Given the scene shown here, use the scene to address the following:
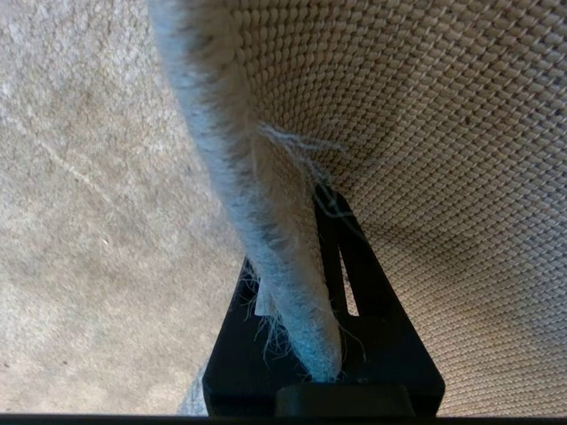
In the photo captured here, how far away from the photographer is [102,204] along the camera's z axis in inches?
8.90

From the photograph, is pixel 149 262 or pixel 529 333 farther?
pixel 149 262

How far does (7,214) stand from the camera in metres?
0.23

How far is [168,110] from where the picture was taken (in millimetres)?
188

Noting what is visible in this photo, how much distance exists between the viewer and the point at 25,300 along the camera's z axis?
0.938 ft

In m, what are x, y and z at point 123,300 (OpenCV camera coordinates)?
(-0.123, 0.067, 0.282)

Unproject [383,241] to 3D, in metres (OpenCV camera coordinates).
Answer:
(0.047, 0.013, 0.179)

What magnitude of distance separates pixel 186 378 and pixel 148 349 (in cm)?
5.5

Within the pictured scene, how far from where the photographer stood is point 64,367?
1.144ft

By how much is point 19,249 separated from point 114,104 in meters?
0.14

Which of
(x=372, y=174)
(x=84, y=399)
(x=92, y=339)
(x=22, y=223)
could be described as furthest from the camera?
(x=84, y=399)

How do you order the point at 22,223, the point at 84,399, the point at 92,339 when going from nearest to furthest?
the point at 22,223
the point at 92,339
the point at 84,399

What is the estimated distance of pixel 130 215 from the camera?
9.06 inches

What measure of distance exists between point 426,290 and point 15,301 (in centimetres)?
30.3

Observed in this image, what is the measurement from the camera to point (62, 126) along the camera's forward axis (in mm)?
194

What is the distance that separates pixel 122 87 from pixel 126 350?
0.24m

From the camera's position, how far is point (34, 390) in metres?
0.38

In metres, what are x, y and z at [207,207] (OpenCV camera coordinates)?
(-0.046, -0.004, 0.226)

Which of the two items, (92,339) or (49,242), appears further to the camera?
(92,339)

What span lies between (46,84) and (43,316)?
20.6cm

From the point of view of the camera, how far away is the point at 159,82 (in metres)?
0.18

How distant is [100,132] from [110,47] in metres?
0.05

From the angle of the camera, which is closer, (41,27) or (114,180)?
(41,27)
